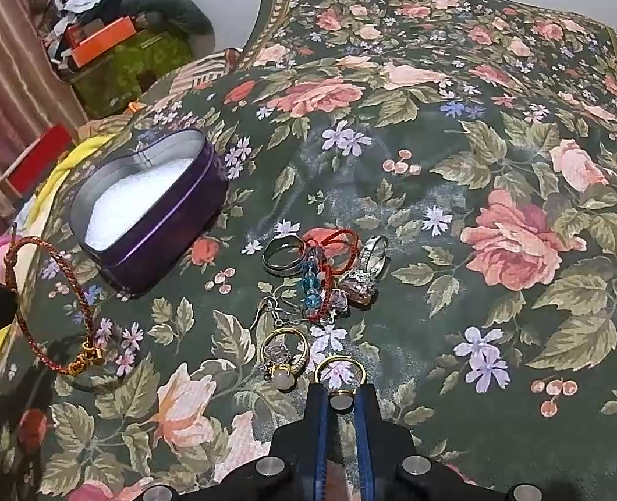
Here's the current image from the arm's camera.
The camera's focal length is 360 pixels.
Operator: In this image, which is closer: the point at 170,47 or the point at 568,109?
Robot: The point at 568,109
Operator: How far does the point at 180,107 lie from the point of view of this shot?
Robot: 31.8 centimetres
Operator: Relative to the camera, is the point at 259,171 farther off than the point at 217,260? Reply YES or NO.
Robot: YES
